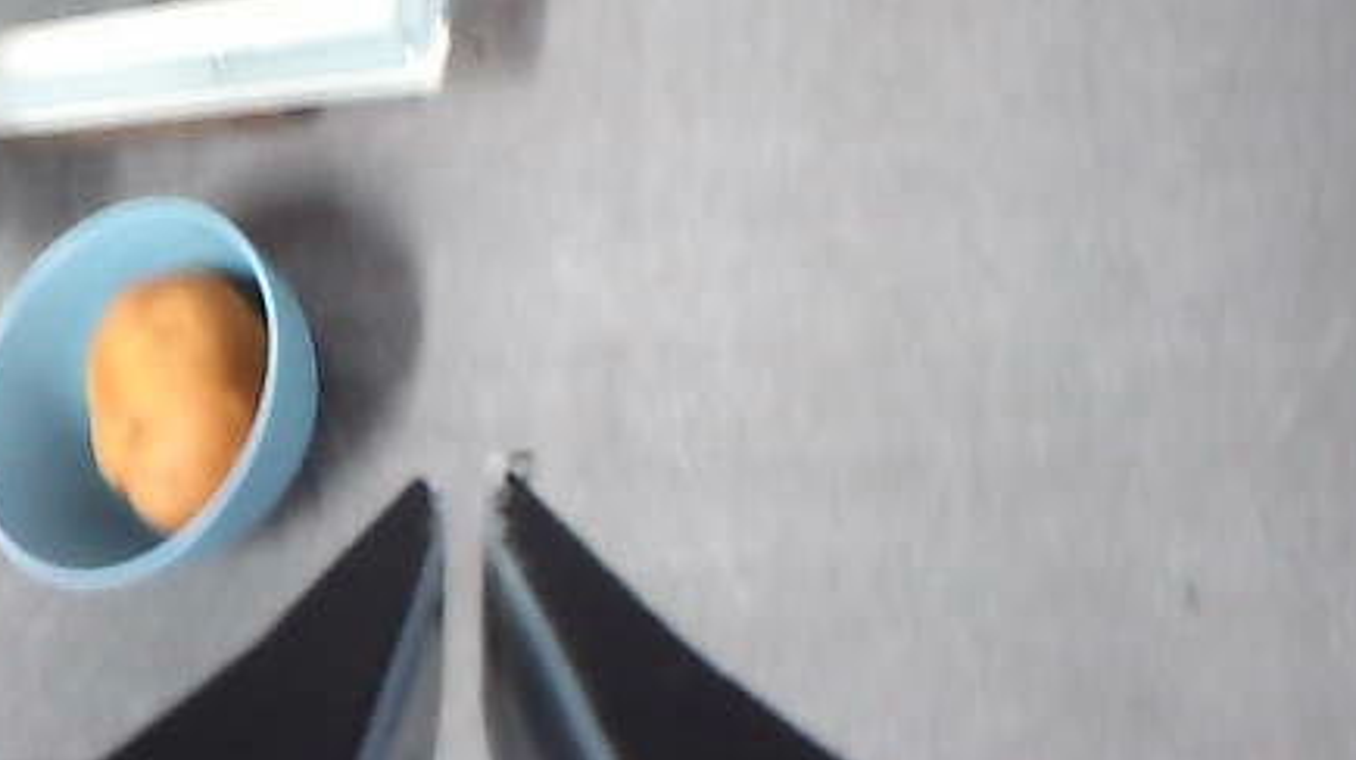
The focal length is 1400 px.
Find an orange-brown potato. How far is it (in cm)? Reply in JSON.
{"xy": [179, 344], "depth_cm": 42.9}
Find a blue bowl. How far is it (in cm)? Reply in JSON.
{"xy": [67, 531], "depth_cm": 44.8}
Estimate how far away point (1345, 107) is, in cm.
35.3
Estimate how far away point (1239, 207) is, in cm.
35.7
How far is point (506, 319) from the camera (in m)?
0.444
